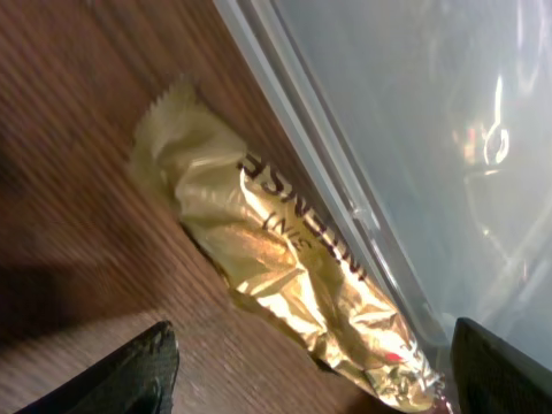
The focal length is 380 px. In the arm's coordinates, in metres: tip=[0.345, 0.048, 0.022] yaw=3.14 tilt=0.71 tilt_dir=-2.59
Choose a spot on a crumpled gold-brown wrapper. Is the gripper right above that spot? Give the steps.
Crumpled gold-brown wrapper: pixel (281, 259)
Going straight down, the gripper lands at: (266, 310)
Gap right in the image ≈ 0.002 m
Gap up in the image ≈ 0.016 m
Image right, in the arm's axes = (cos(yaw), sin(yaw)) = (cos(3.14), sin(3.14)) = (-1.000, 0.002)
Image up, in the arm's axes = (-sin(yaw), cos(yaw)) = (-0.002, -1.000)
Move = gap right × image right + gap up × image up = 0.002 × (-1.000, 0.002) + 0.016 × (-0.002, -1.000) = (-0.002, -0.016) m
Goal = tip + move = (0.345, 0.048) + (-0.002, -0.016) = (0.343, 0.032) m
Distance to move = √((-0.002)² + (-0.016)²) = 0.016 m
Lined up (within 0.02 m)? 0.016 < 0.02, so yes
